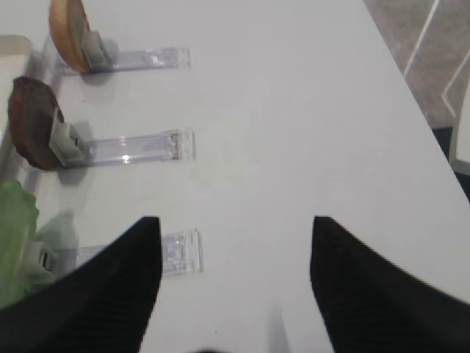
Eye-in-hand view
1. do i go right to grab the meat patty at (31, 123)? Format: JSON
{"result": false}
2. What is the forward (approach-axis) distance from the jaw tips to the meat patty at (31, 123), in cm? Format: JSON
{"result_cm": 20.1}
